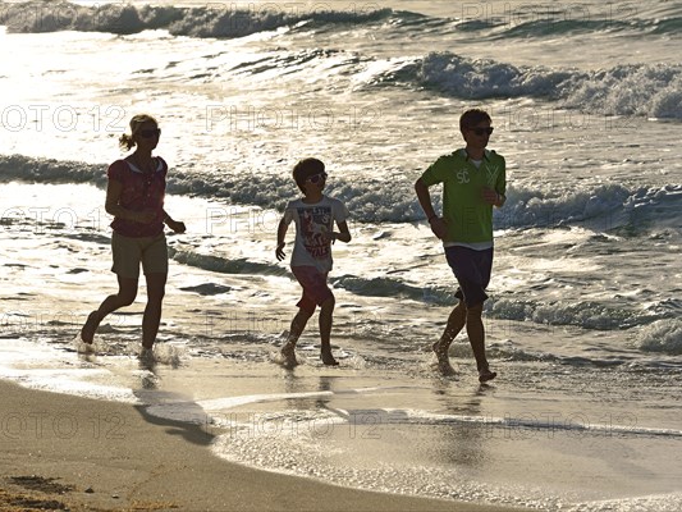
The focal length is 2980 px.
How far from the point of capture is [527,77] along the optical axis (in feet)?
151

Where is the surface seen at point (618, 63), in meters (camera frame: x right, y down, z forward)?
(4.37, -3.03, 47.01)

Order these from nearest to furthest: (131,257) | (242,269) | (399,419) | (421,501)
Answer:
(421,501), (399,419), (131,257), (242,269)

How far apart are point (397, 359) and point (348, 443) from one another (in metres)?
5.81

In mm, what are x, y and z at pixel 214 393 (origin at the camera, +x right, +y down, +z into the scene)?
(-681, 739, 16029)

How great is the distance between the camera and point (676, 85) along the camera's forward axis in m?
41.6

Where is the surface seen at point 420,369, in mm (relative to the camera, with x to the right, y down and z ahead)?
(488, 697, 18361)

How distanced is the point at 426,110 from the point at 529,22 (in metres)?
12.3

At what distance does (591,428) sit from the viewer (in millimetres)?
14535

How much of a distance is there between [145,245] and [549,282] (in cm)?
633

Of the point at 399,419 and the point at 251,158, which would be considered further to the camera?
the point at 251,158

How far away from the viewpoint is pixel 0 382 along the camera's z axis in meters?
16.2

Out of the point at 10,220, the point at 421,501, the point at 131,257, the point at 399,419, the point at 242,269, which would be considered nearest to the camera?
the point at 421,501

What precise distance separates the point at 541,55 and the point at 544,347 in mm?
30572

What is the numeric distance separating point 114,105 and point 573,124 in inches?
477

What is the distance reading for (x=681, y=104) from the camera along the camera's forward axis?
131 feet

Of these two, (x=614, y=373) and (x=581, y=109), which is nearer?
(x=614, y=373)

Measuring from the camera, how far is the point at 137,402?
15.4m

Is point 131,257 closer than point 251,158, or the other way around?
point 131,257

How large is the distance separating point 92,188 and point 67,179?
5.26ft

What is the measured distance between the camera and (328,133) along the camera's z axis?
39.9 m

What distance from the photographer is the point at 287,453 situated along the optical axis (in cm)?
1299

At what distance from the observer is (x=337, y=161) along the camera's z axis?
35.5 meters
